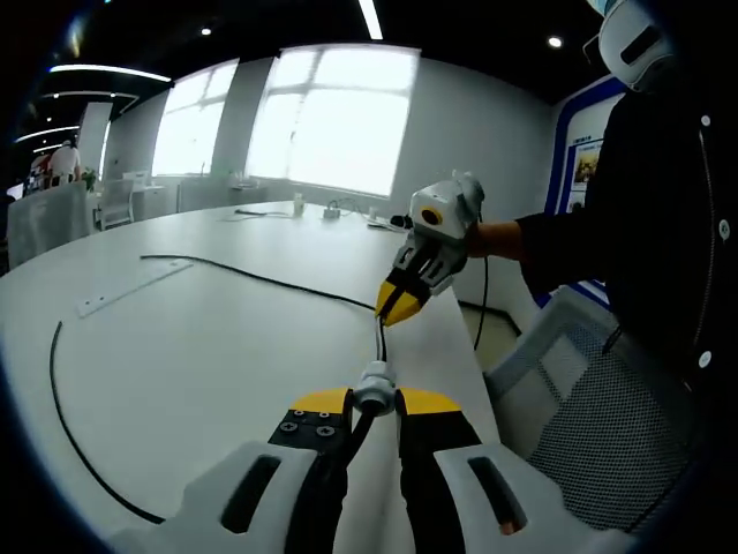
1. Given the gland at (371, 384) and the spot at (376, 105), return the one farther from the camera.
the spot at (376, 105)
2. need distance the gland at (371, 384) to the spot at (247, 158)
312 cm
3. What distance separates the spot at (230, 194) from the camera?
229 cm
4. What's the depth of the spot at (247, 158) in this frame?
240 cm
